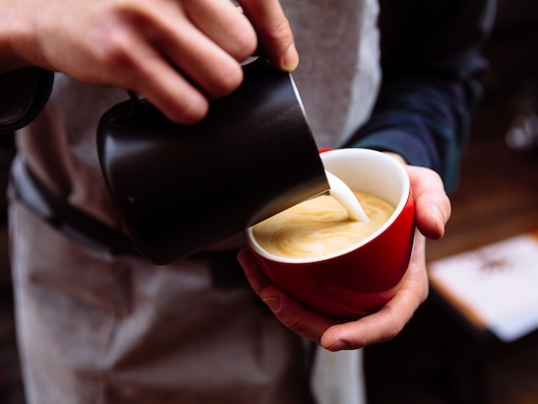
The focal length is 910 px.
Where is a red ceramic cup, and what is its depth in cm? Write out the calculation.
Position in the image: (362, 259)
Edges: (317, 310), (397, 163)
Size in pixels = √((397 − 317)² + (310 − 163)²) = 167 px
Real size ≈ 9.3 cm
Distance = focal length × real size / size in pixels = 910 × 9.3 / 167 = 50.7 cm
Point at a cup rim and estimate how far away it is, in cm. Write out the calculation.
Position in the image: (360, 242)
Edges: (271, 260), (405, 169)
Size in pixels = √((405 − 271)² + (260 − 169)²) = 162 px
Real size ≈ 8.9 cm
Distance = focal length × real size / size in pixels = 910 × 8.9 / 162 = 50.0 cm
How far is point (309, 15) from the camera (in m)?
0.596
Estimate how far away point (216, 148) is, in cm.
43.9
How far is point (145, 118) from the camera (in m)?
0.441
